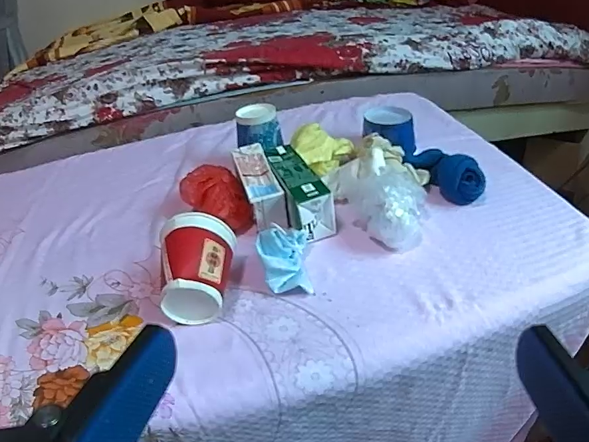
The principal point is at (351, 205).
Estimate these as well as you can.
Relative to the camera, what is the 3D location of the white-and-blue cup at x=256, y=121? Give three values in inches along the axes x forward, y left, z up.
19.3, 4.3, 4.5
